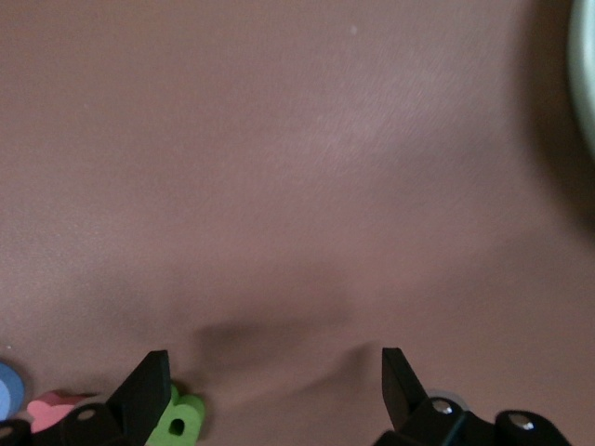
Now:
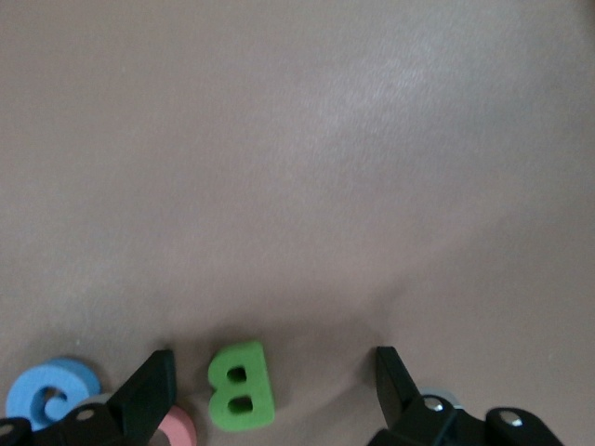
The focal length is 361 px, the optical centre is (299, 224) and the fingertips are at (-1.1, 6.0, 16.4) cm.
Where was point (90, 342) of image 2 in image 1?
[24, 345]
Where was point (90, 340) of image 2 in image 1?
[24, 344]
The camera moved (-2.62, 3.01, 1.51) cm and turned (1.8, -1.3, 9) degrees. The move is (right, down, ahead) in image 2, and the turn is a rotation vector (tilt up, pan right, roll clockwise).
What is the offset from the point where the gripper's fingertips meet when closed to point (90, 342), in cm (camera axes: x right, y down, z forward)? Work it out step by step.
In image 1: (24, 345)
Lens distortion: small
Corrected for the turn = (24, 345) rotated by (-1.8, 1.3, -9) degrees = (56, 397)
Shift in y = 397 - 342 = 55 px
Pixels from centre = 397 - 224 = 173 px
Depth = (focal length * move down - pixels from centre * move ahead) / shift = (361 * 3.01 - 173 * 1.51) / 55 = (1086.61 - 261.23) / 55 = 825.38 / 55 = 15.0 cm
Right of the camera ~ -8.8 cm
Down from the camera ~ 5.0 cm
Offset = (right, down, depth) - fingertips = (-8.8, 5.0, 15.0) - (-1.1, 6.0, 16.4) = (-7.7, -1.0, -1.4) cm
Is that point where the fingertips would close? no
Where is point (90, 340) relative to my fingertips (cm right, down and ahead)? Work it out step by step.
In image 1: (24, 344)
Lens distortion: small
Corrected for the turn = (24, 344) rotated by (-1.8, 1.3, -9) degrees = (56, 396)
Shift in y = 396 - 340 = 56 px
Pixels from centre = 396 - 224 = 172 px
Depth = (focal length * move down - pixels from centre * move ahead) / shift = (361 * 3.01 - 172 * 1.51) / 56 = (1086.61 - 259.72) / 56 = 826.89 / 56 = 14.8 cm
Right of the camera = (x - centre x) * depth / focal length = (90 - 299) * 14.8 / 361 = -8.6 cm
Down from the camera = (y - centre y) * depth / focal length = (340 - 224) * 14.8 / 361 = 4.8 cm
Offset = (right, down, depth) - fingertips = (-8.6, 4.8, 14.8) - (-1.1, 6.0, 16.4) = (-7.5, -1.2, -1.6) cm
Is that point where the fingertips would close? no
